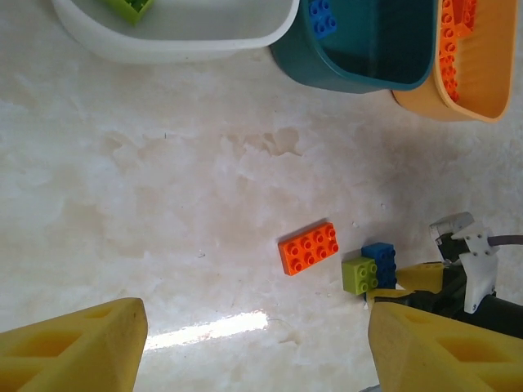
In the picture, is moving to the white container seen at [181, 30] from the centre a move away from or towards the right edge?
away from
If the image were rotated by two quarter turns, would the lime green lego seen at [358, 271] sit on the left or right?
left
